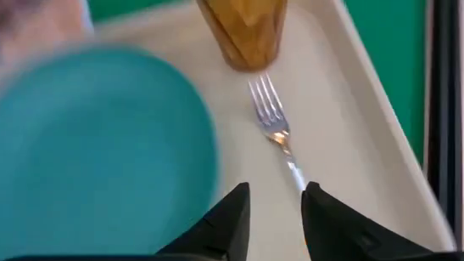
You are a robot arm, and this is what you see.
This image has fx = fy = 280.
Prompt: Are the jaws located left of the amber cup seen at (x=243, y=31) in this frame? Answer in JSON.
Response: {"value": false}

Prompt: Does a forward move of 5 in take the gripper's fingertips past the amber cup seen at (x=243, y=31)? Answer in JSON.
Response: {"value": false}

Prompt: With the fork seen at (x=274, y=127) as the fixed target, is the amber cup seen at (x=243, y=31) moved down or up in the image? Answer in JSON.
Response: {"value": "down"}

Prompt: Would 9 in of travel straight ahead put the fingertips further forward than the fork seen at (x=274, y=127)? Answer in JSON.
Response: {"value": true}

